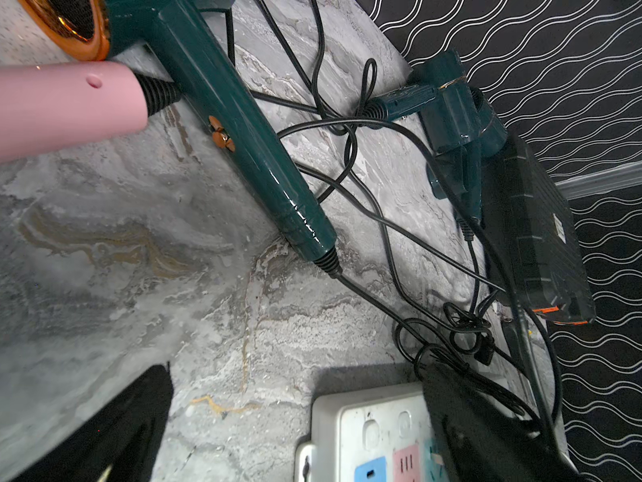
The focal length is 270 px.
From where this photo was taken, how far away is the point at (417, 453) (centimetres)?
Its depth is about 22.3 cm.
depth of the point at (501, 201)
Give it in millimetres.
Close to 475 mm.
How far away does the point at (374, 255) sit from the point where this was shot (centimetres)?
Depth: 28.2 cm.
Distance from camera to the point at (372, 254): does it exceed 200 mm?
Yes
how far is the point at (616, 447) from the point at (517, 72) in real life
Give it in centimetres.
Roughly 68.2 cm.
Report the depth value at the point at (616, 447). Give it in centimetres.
I'd say 57.8 cm.
